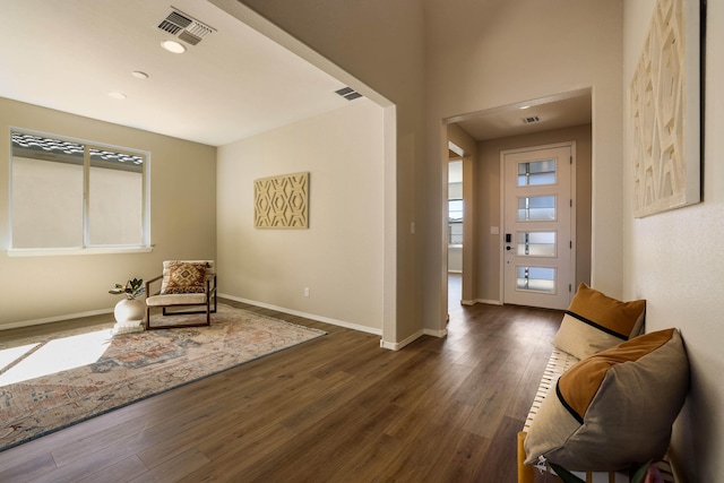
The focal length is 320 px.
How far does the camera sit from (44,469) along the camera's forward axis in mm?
1581

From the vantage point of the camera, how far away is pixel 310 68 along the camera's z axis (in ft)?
10.3

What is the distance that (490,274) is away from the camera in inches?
212

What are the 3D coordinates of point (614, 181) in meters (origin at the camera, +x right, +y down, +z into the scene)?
(2.04, -0.48, 2.58)

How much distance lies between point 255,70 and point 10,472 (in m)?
3.33

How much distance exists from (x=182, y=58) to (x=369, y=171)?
214 cm

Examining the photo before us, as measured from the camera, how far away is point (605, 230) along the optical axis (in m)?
2.62

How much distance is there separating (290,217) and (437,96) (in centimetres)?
255

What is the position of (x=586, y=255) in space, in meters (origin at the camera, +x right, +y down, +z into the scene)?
(3.23, 0.20, 4.59)

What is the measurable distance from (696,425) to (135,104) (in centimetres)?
540

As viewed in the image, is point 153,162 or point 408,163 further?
point 153,162

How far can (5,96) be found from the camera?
3801mm

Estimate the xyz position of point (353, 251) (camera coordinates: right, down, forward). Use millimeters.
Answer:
(-107, 129, 4039)

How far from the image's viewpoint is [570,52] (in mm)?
2783

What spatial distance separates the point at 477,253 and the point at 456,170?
4.24 m

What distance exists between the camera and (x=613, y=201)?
259 centimetres

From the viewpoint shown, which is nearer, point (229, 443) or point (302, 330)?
point (229, 443)

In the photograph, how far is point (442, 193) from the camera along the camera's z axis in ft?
11.7

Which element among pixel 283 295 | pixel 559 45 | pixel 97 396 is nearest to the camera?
pixel 97 396

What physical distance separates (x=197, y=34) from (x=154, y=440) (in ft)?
9.59

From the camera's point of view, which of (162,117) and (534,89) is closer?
(534,89)

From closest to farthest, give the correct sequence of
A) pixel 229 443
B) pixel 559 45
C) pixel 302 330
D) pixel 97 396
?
pixel 229 443, pixel 97 396, pixel 559 45, pixel 302 330

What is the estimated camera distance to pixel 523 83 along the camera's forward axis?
9.91 feet
